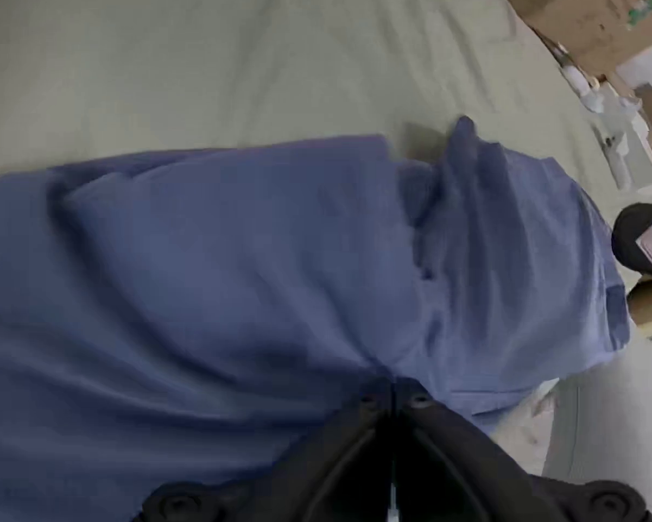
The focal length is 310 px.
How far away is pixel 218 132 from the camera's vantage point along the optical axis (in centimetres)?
13.4

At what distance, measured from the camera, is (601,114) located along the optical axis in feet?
1.366

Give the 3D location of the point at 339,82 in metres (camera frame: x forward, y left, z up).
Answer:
(0.169, -0.004, 0.108)

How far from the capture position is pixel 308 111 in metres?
0.154

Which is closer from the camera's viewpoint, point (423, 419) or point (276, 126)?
point (423, 419)

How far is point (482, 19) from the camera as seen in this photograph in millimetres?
314

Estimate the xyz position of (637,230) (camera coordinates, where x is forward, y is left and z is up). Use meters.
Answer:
(0.090, -0.141, 0.014)

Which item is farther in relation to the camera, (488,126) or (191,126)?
(488,126)

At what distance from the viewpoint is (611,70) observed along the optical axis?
0.570 meters

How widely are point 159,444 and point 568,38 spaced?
0.999 m

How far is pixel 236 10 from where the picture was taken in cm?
16.0

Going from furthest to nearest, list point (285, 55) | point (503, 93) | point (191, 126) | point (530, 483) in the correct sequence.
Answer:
point (503, 93)
point (285, 55)
point (191, 126)
point (530, 483)

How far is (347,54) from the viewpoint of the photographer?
18.0cm

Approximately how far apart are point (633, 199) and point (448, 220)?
59.2 cm

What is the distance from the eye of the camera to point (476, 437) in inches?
2.48

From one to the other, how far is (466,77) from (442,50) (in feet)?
0.116

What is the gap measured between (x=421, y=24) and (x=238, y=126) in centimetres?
23.0

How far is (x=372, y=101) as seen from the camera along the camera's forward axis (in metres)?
0.174

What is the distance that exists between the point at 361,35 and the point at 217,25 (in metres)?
0.107

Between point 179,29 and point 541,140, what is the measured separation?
339 mm

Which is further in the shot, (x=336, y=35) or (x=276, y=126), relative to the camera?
(x=336, y=35)

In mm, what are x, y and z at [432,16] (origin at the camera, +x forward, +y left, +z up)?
(250, -99, 267)

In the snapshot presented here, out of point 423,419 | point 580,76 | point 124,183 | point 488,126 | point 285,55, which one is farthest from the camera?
point 580,76
